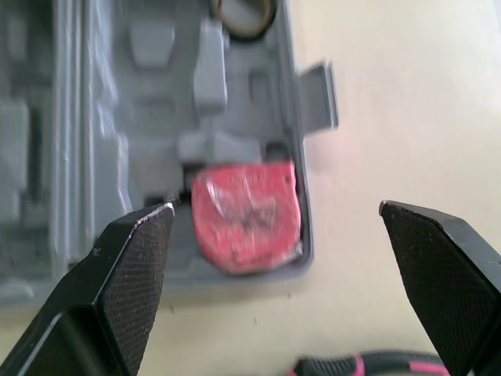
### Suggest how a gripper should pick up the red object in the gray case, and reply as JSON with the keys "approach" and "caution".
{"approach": "come down from above and close the fingers on opposite sides of the object", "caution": "avoid hitting the raised rim of the case beside it"}

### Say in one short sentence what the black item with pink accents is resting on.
The black item with pink accents is resting on the pale, cream-colored surface.

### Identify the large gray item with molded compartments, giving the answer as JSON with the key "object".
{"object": "open plastic tool case"}

### Let's figure out how wide the tape measure at (x=246, y=213) is.
about 5.7 centimetres

